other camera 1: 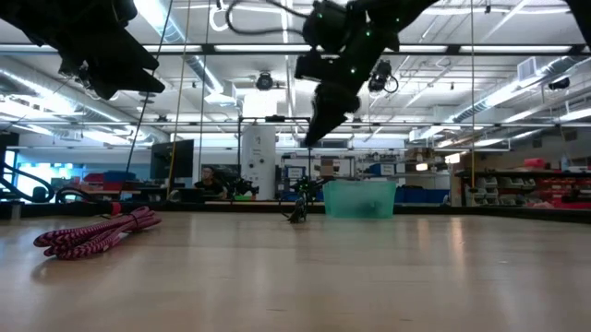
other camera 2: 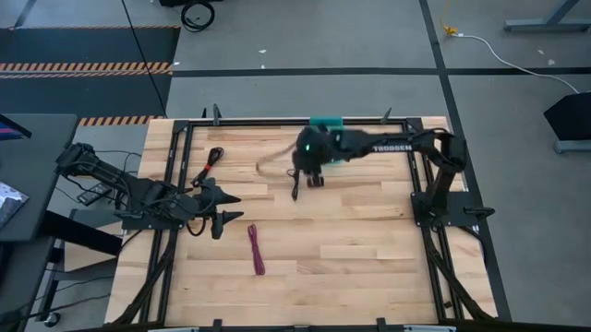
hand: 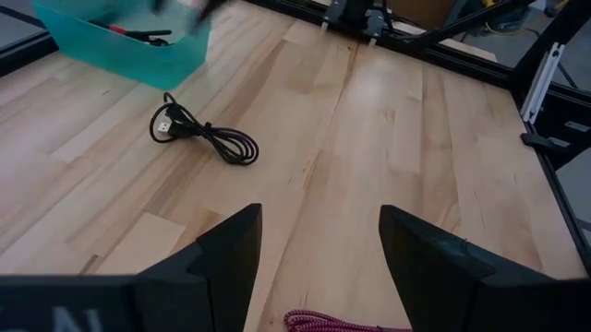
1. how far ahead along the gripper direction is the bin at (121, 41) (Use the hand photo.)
29 centimeters
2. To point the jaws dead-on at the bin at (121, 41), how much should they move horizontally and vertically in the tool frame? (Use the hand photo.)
left by 22 centimeters; up by 8 centimeters
